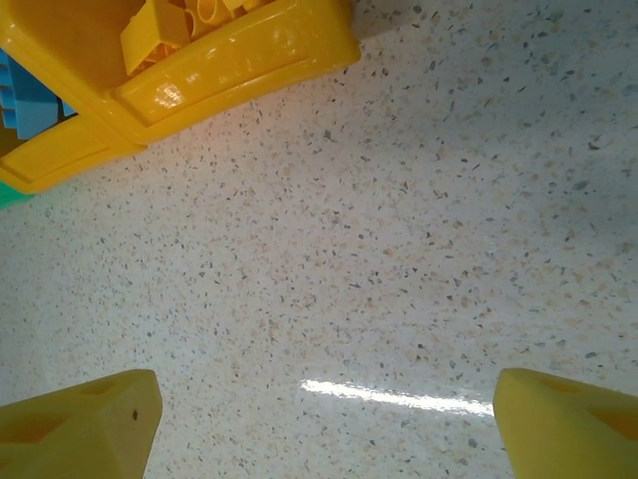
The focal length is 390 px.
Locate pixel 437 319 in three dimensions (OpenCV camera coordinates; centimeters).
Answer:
(4.8, 3.1, 16.1)

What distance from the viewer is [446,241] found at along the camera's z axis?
15.5 centimetres

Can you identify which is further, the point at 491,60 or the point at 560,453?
the point at 491,60

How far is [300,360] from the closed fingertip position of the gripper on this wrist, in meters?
0.110

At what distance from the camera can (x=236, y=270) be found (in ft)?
0.696

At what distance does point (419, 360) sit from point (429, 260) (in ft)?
0.144

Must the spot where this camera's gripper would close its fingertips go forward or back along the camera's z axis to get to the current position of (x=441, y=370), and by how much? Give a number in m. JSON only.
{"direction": "forward", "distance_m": 0.070}

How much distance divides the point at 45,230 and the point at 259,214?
0.718ft

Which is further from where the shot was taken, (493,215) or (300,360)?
(300,360)

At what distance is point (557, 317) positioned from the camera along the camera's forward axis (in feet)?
0.454

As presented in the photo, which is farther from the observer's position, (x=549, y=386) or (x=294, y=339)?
(x=294, y=339)

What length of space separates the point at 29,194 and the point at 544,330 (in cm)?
30.0

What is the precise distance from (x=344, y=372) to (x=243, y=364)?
0.210 feet

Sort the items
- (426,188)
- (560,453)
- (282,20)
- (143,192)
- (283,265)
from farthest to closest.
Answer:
1. (143,192)
2. (283,265)
3. (426,188)
4. (282,20)
5. (560,453)

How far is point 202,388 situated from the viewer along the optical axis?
9.46 inches

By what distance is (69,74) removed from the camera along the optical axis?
0.158 metres

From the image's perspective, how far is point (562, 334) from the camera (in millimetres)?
138

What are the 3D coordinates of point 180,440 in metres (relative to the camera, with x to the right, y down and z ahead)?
(-0.093, 0.132, 0.258)

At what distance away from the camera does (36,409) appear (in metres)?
0.071

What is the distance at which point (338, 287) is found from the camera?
0.182 metres

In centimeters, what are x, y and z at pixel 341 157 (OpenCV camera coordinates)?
(0.9, -3.8, 17.2)

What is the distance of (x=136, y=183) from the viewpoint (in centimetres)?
24.5

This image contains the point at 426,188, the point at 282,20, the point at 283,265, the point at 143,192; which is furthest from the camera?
the point at 143,192

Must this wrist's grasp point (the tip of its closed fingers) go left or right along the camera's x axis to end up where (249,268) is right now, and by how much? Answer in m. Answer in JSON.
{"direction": "left", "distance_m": 0.039}

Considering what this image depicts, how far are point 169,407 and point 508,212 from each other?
24.0cm

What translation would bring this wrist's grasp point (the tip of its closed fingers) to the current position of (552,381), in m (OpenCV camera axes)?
(0.047, -0.006, -0.012)

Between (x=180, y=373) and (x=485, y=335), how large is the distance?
188 millimetres
